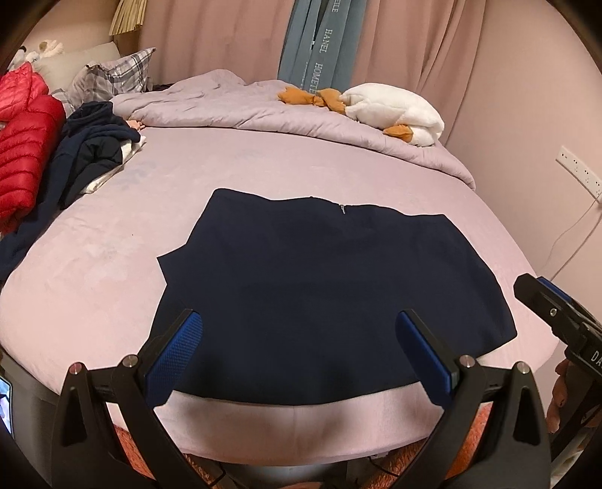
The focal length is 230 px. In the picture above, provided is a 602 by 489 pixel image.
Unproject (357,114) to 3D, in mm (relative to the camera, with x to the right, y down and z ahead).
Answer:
(241, -557, 838)

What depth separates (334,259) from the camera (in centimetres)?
34.3

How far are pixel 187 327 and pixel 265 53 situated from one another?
1.54 metres

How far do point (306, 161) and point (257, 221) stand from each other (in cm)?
32.1

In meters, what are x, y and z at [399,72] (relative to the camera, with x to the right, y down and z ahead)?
(0.650, -1.141, 1.083)

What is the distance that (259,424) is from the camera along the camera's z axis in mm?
170

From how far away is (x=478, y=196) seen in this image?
0.74 m

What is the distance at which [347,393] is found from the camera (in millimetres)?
203

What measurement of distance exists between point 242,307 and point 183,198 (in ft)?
0.90

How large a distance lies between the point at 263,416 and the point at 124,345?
17.8cm

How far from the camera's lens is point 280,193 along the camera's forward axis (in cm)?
46.5

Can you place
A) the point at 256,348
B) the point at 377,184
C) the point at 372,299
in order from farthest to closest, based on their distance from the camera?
the point at 377,184
the point at 372,299
the point at 256,348

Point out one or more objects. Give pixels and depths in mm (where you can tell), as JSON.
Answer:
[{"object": "bunched lilac duvet", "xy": [263, 109], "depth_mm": 712}, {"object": "white plush toy", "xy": [395, 109], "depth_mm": 768}, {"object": "navy garment", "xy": [320, 293], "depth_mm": 292}, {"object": "red puffer jacket", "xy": [19, 143]}, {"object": "pink bed", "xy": [94, 271]}]

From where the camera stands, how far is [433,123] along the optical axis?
767 millimetres

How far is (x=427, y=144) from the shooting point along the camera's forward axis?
2.775ft

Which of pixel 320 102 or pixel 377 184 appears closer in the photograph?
pixel 377 184

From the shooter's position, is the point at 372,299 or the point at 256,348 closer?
the point at 256,348

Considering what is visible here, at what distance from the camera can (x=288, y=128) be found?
728 mm
